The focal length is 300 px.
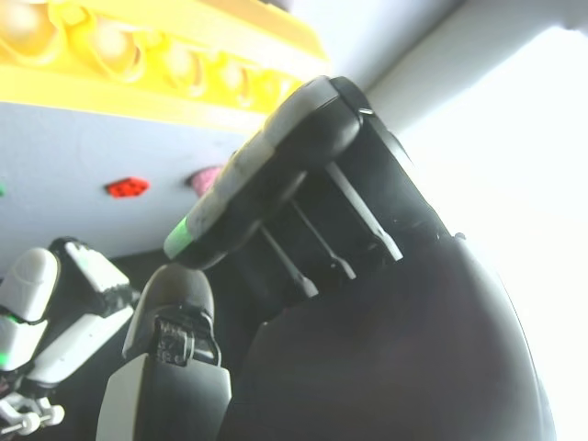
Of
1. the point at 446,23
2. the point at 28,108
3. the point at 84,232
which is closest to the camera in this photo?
the point at 28,108

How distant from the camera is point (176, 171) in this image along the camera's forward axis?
377mm

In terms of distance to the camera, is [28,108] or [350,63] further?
[350,63]

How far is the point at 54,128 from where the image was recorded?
0.236 m

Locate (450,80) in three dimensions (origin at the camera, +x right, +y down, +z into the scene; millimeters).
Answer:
(144, -154, 308)

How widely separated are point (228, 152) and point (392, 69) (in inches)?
8.62

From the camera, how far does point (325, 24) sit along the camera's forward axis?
24.5 cm

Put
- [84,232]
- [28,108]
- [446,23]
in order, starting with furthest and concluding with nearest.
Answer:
[84,232] > [446,23] > [28,108]

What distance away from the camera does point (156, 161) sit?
33.8cm

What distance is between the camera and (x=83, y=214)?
1.263 feet

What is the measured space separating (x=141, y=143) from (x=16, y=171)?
0.350ft

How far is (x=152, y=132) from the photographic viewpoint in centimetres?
28.9

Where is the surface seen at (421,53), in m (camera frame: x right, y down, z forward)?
(0.116, -0.186, 0.315)

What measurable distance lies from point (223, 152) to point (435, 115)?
253mm

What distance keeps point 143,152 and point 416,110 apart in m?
0.301

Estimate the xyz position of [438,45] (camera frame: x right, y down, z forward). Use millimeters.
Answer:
(130, -188, 303)

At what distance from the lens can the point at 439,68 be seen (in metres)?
0.310

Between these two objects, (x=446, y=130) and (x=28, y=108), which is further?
(x=446, y=130)

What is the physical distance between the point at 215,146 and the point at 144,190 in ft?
0.382

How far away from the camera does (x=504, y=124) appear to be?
0.961 feet

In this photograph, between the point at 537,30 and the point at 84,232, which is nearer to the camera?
the point at 537,30

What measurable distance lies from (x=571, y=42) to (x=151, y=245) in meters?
0.686

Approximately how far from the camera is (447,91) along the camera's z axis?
314 mm
